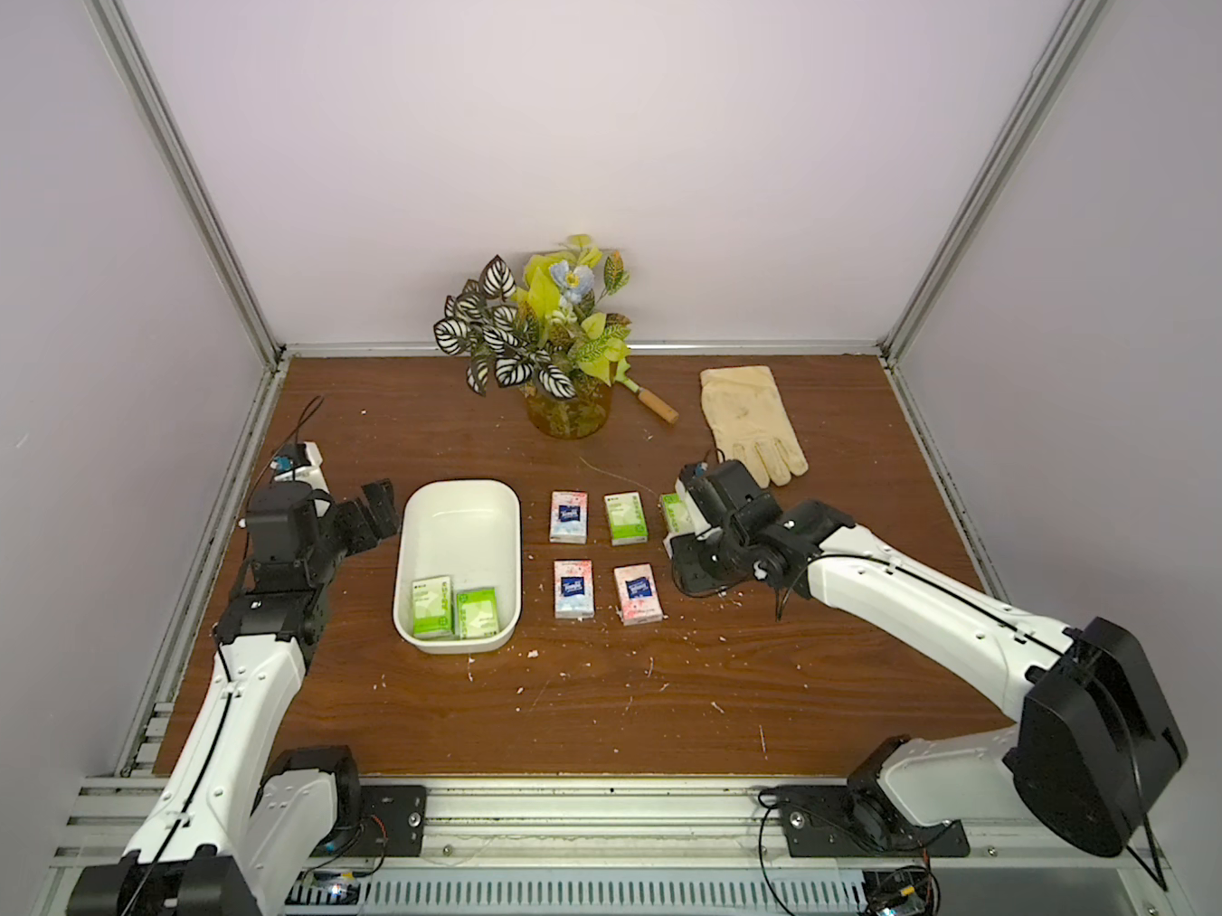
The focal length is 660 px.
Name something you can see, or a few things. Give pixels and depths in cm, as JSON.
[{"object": "artificial plant in glass vase", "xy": [548, 331], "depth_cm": 94.5}, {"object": "wooden handled tool", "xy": [658, 408], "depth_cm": 112.9}]
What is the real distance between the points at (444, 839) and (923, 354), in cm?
109.9
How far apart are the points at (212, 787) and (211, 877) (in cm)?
6.3
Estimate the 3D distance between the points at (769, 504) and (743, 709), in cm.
33.0
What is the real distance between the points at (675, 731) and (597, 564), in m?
0.23
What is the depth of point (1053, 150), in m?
0.91
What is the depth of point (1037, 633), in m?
0.45
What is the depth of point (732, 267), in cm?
113.0
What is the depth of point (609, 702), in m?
0.84
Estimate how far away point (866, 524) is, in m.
1.00
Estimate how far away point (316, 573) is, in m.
0.66
